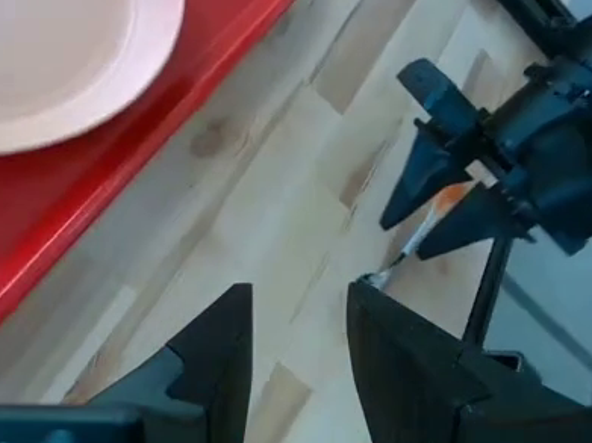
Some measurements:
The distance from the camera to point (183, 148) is 30.9 cm.
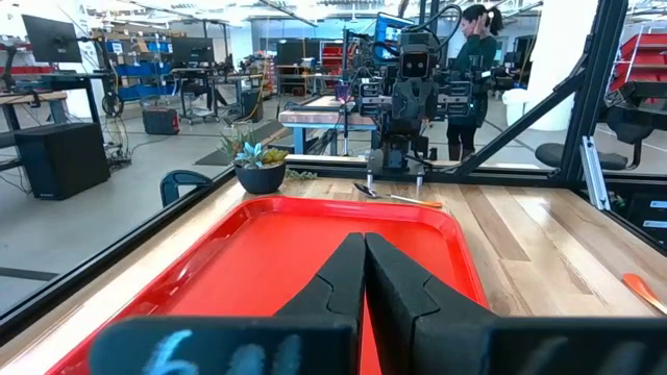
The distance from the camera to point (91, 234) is 237.4 cm.
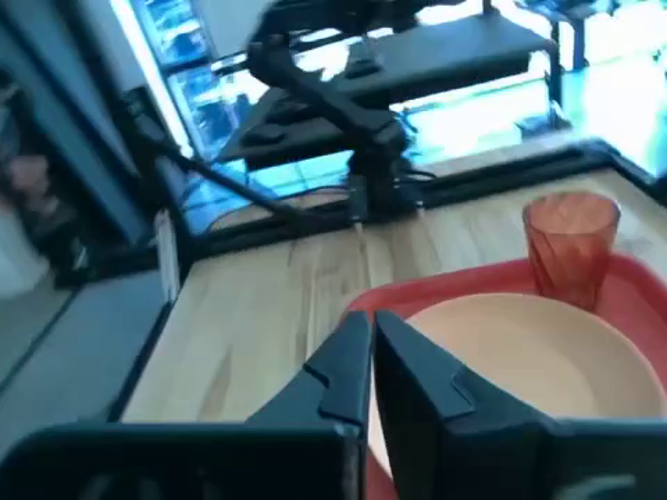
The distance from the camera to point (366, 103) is 97.2 cm.
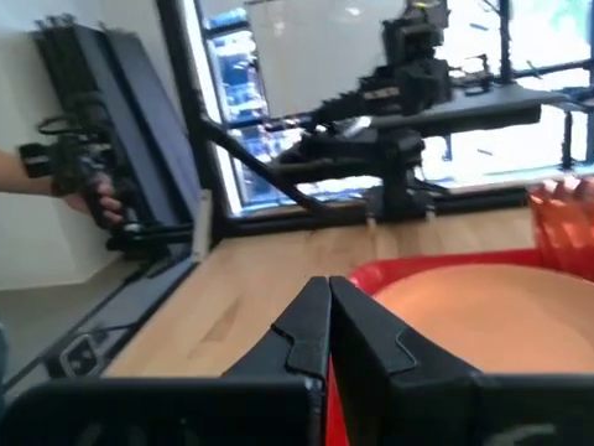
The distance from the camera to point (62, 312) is 256.2 cm.
